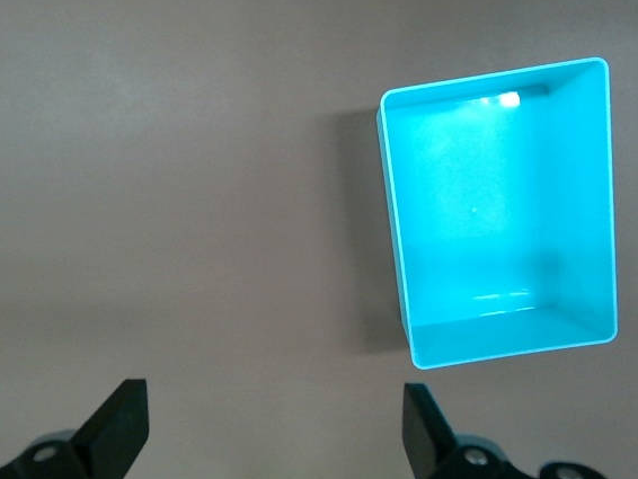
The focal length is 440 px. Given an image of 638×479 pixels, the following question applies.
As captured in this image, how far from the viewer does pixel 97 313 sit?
0.60 m

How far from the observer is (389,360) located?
24.53 inches

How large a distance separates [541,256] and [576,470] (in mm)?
557

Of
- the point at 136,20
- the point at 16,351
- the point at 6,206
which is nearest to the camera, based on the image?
the point at 136,20

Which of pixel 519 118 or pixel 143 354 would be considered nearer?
pixel 519 118

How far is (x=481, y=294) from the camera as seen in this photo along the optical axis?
0.61m

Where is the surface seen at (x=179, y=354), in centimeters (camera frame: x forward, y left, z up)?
(61.6, 19.8, -16.3)

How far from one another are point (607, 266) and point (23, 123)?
0.74m

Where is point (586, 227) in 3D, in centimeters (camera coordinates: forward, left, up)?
(54.5, -33.2, 1.6)

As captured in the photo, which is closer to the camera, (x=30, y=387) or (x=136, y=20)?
(x=136, y=20)

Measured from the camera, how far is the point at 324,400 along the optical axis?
0.63 m

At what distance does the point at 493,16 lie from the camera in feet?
1.78

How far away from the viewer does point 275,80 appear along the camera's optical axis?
550 millimetres

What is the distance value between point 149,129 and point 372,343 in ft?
1.37

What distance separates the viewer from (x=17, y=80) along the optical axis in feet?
1.78

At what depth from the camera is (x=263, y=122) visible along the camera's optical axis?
0.56 metres

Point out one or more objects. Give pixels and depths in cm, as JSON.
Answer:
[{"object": "teal bin", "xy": [486, 207], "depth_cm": 58.4}]

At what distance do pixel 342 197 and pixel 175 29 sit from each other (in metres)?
0.30
